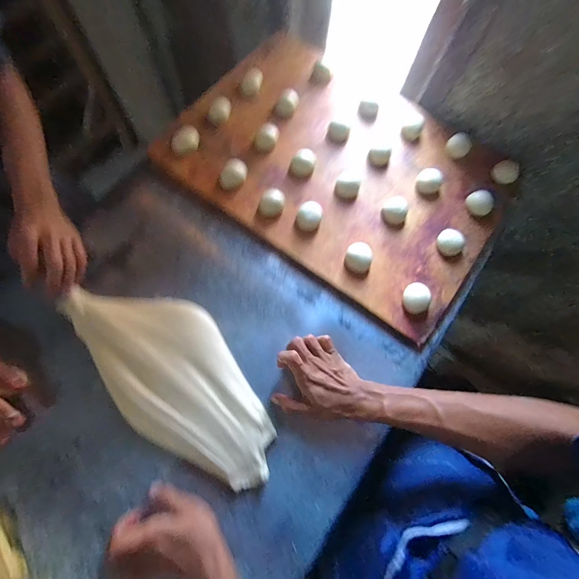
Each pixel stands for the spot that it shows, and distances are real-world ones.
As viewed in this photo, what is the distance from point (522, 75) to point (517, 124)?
101mm

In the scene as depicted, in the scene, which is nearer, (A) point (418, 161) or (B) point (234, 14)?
(A) point (418, 161)

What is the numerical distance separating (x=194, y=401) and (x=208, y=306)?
0.485ft

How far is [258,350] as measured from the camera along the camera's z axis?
49.4 cm

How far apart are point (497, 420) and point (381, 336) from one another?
0.194 metres

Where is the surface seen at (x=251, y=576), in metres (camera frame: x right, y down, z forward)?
(-0.049, 0.370, 0.401)

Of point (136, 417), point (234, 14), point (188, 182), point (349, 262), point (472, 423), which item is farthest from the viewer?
point (234, 14)

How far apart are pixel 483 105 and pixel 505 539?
689 millimetres

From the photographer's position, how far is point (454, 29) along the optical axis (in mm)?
544

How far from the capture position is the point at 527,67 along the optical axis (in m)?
0.524

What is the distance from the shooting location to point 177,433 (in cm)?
43.2

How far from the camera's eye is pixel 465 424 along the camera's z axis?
1.202 ft

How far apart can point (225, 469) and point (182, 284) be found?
29.0cm

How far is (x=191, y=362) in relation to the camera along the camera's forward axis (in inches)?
18.15

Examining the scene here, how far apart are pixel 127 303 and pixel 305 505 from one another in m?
0.397

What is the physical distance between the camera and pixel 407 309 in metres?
0.509

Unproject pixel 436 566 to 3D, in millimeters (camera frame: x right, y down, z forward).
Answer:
(163, 308, 345)

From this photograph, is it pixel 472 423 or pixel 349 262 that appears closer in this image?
pixel 472 423

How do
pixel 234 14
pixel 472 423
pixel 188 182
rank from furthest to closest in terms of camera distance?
pixel 234 14
pixel 188 182
pixel 472 423

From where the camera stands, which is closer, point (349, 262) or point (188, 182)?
point (349, 262)

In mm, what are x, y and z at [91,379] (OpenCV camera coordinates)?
(-301, 136, 473)

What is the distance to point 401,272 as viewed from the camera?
0.532 meters

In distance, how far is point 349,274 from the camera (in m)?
0.522
